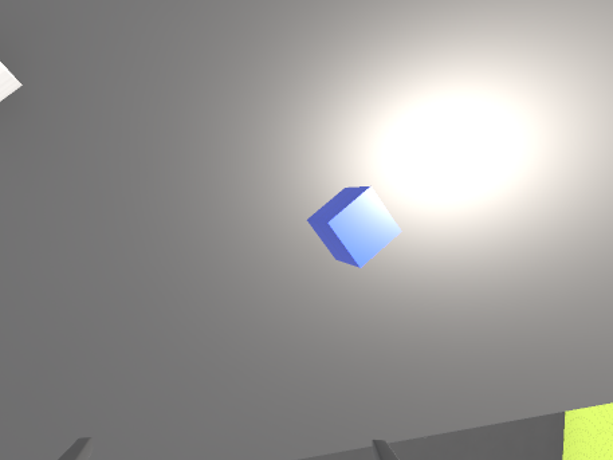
which direction should the robot hand go, and how much, to face the cube located at (x=354, y=225) straight on
Use inches. Tell me briefly.
2.0 inches right and 2.3 inches up, then it's aligned.
which direction should the robot hand go, and how much, to face the surface at (x=63, y=337) straight on
Use inches. Tell me briefly.
3.2 inches left and 0.4 inches up, then it's aligned.
If we only count the gripper's forward direction, how far is the cube located at (x=354, y=225) from the fingertips? Use inches. Tell me briefly.
2.8 inches or so.
